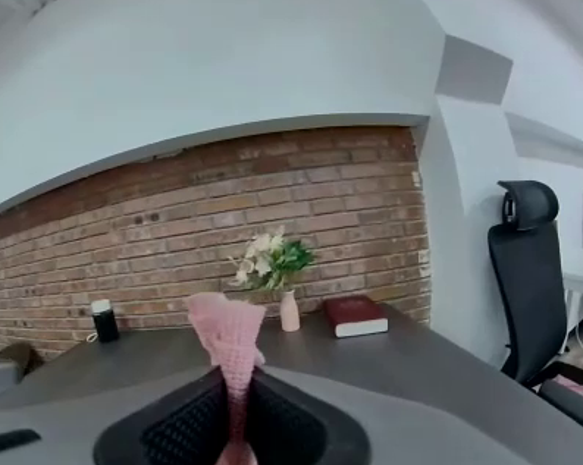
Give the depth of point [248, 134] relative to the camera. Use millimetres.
Around 734 mm.
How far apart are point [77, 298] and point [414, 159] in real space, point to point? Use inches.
approx 62.1 in
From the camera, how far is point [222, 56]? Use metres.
It's about 0.640 m away.
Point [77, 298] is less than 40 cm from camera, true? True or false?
False
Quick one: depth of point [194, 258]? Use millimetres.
It's about 748 mm away.
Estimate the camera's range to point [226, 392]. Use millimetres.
Close to 83 mm.
